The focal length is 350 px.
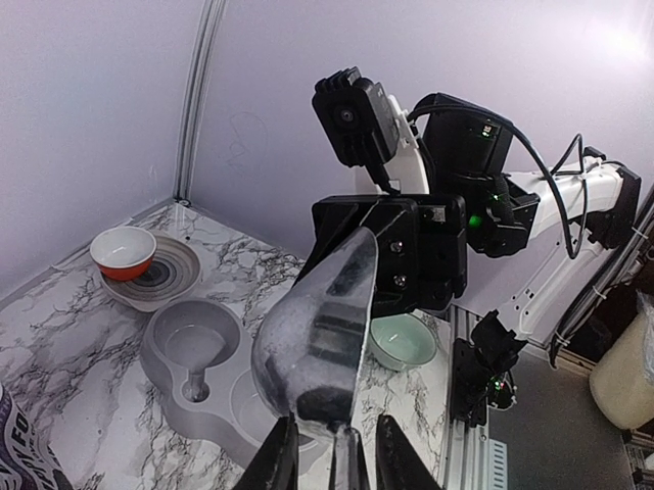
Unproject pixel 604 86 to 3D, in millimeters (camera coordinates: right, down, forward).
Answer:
(503, -307, 452)

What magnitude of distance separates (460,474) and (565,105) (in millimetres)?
648

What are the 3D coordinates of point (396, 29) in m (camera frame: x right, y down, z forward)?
(0.118, -0.413, 0.541)

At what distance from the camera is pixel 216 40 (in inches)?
25.39

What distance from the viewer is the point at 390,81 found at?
59.1cm

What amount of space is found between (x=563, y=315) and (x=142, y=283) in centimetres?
89.6

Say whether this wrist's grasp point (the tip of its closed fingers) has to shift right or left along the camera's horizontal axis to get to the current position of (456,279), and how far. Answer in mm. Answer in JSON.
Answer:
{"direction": "right", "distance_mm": 74}

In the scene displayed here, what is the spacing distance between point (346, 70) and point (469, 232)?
18.2 centimetres

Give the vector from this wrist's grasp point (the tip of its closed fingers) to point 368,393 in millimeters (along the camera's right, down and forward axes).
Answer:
(53, 164, 405)

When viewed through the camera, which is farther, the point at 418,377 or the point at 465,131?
the point at 418,377

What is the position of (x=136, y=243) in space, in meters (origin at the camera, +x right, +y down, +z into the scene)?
(-0.347, -0.015, 0.541)

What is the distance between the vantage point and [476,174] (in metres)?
0.25

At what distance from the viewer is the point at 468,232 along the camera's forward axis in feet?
0.94

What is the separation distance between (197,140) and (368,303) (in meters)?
0.80

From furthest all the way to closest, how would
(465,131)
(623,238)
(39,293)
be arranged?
(39,293), (623,238), (465,131)

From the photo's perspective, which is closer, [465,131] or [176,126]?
[465,131]

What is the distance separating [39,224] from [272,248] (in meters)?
0.48

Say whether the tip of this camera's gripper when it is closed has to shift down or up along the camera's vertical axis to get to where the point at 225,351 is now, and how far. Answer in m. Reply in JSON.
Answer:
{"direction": "down", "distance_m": 0.091}

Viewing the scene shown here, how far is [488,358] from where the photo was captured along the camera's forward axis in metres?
0.49

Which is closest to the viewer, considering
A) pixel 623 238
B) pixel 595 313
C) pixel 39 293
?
pixel 623 238

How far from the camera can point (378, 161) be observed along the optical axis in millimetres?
190

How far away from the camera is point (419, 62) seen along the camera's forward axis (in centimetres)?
55.9

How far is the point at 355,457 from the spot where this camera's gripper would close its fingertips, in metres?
0.01

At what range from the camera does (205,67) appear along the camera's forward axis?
672mm

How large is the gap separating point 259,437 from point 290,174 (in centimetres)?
53.8

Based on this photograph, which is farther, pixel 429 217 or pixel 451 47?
pixel 451 47

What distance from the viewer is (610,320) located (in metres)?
0.63
